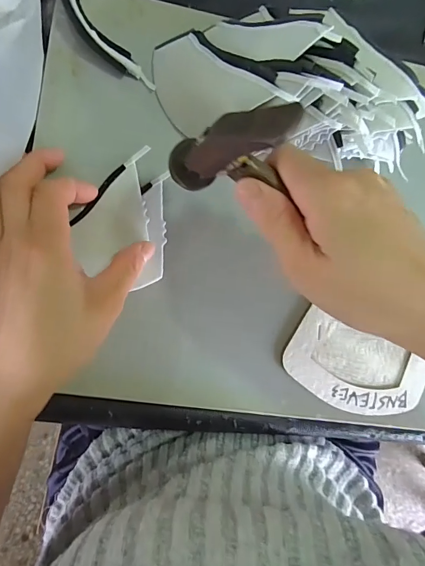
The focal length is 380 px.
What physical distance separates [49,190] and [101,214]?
44 mm

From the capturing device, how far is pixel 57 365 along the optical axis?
214 mm

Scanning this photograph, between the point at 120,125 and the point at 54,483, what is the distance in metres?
0.347

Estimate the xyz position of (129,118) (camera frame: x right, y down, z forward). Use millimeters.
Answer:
(-59, -117, 262)

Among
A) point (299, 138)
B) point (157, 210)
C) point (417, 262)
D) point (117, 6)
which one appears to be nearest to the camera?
point (417, 262)

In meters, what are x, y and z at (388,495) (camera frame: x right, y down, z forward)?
(0.518, 0.625, 1.232)

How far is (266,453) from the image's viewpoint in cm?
30.0

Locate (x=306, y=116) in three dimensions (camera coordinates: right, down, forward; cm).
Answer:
(5.6, -10.1, 22.9)

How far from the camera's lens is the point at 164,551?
174mm

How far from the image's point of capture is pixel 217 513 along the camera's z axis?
0.200 metres

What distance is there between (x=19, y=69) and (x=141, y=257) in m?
0.129

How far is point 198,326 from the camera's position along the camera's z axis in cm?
29.3

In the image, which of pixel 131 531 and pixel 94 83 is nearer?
pixel 131 531

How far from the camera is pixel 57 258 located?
0.209m

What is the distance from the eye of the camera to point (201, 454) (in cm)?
30.6

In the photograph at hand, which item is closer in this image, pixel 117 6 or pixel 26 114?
pixel 26 114

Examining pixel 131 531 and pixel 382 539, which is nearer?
pixel 131 531

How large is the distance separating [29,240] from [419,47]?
0.348 metres

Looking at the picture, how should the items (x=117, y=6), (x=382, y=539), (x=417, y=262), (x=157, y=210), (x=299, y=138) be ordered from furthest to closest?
(x=117, y=6)
(x=157, y=210)
(x=299, y=138)
(x=382, y=539)
(x=417, y=262)

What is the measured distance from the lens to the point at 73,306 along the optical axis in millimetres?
216

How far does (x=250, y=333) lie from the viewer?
29.8 centimetres

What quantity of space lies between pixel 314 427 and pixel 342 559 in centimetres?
14.3

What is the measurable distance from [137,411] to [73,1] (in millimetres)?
296
